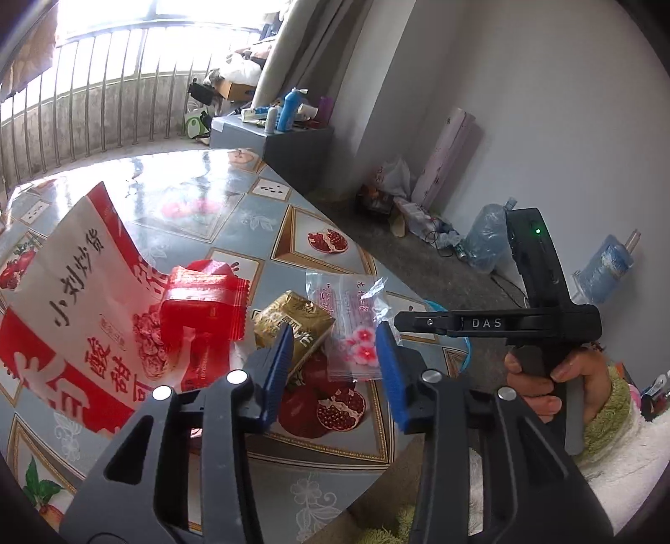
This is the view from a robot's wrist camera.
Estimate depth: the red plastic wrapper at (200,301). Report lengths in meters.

0.154

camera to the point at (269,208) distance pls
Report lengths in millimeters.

374

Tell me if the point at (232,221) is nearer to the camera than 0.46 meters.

yep

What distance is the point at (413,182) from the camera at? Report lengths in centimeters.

162.3

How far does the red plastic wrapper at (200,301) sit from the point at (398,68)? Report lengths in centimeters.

148.3

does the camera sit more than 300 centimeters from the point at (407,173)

nope

